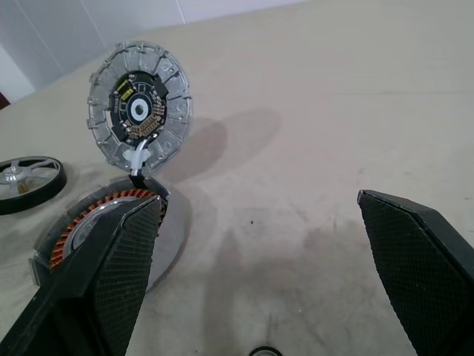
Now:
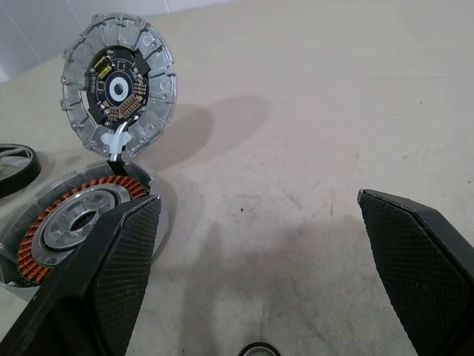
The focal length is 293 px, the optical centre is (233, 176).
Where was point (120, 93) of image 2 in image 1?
[140, 113]
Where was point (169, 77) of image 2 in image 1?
[185, 100]
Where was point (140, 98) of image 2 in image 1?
[158, 118]
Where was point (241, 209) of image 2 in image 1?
[251, 222]
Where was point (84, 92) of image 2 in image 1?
[108, 112]
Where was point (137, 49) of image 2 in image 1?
[156, 74]
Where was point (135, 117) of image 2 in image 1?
[154, 135]
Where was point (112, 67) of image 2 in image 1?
[133, 90]
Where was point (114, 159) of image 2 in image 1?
[135, 174]
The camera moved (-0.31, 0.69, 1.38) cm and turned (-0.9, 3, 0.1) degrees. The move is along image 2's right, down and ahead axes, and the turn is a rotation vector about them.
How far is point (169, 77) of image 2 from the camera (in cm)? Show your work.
Same point in image 1: (185, 100)
Lens distortion: small
With the camera's turn undone = (185, 100) rotated by (0.9, -3, -0.1) degrees = (169, 94)
Parallax in y = 94 - 77 = 17 px
Pixels from centre = 94 - 176 = -82 px
Depth = (focal length * move down - pixels from centre * move ahead) / parallax = (293 * 0.69 - (-82) * 1.38) / 17 = (202.17 - (-113.16)) / 17 = 315.33 / 17 = 18.5 cm
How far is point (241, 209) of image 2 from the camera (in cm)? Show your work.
Same point in image 1: (251, 222)
Lens distortion: small
With the camera's turn undone = (251, 222) rotated by (0.9, -3, -0.1) degrees = (236, 217)
Parallax in y = 217 - 209 = 8 px, too small to triangulate
Depth by eye ≈ 17.8 cm
